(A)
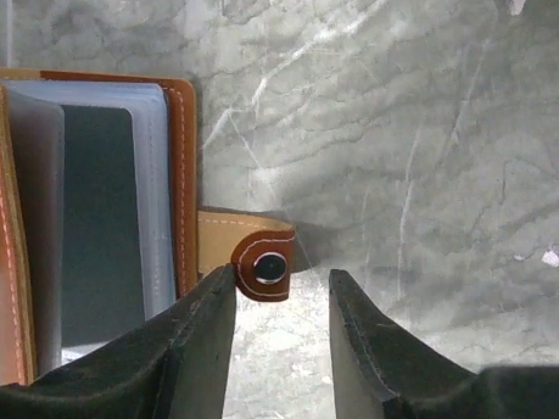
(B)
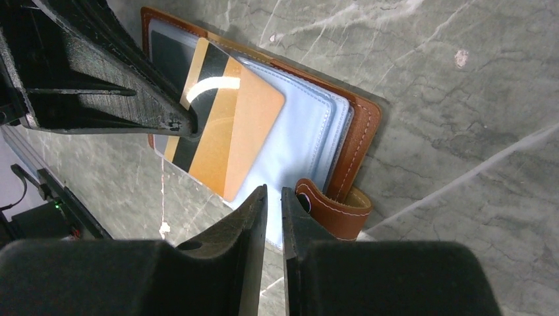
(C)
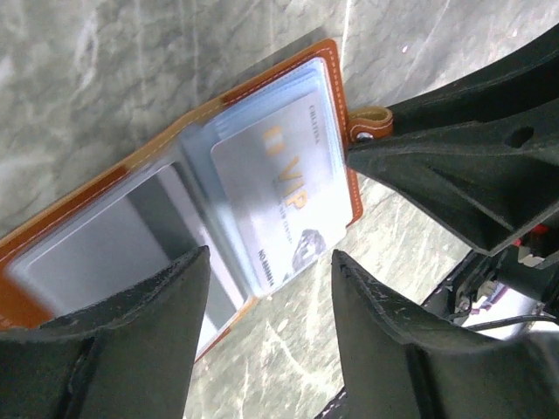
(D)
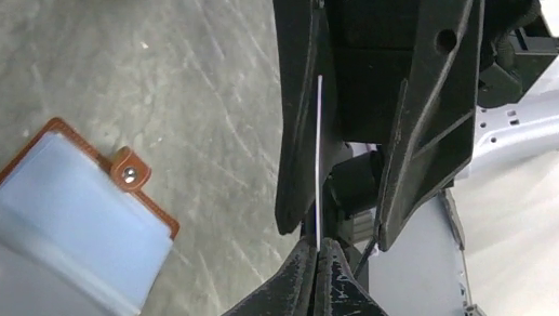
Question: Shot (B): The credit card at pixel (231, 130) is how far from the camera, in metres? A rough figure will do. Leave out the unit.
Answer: 0.16

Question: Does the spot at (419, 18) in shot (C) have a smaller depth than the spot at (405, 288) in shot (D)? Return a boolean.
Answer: true

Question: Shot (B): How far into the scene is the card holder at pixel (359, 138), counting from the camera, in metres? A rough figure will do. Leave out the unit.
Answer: 0.12

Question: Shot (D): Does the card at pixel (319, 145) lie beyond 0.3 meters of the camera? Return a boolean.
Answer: false

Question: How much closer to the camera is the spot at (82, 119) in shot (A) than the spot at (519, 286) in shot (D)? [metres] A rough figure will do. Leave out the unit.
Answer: 1.43

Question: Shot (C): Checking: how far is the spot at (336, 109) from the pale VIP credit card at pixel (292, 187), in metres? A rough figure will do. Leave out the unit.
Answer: 0.04

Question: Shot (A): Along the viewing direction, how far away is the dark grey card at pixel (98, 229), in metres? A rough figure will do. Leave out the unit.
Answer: 0.16

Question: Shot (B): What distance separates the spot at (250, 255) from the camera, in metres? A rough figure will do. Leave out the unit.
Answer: 0.08

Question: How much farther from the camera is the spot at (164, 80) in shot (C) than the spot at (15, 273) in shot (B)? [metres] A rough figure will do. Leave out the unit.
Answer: 0.10

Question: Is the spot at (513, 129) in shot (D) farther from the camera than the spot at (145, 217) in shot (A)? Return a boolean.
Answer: true

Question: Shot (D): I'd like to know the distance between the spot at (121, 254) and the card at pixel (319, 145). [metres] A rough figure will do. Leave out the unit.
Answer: 0.15

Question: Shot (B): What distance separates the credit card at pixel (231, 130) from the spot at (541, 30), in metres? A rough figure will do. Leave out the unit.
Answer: 0.13

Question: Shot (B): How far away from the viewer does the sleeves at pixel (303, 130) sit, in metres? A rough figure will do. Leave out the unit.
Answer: 0.13

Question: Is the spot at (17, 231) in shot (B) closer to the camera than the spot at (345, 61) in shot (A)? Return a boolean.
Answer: false

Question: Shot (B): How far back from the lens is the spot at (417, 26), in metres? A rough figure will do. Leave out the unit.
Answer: 0.10

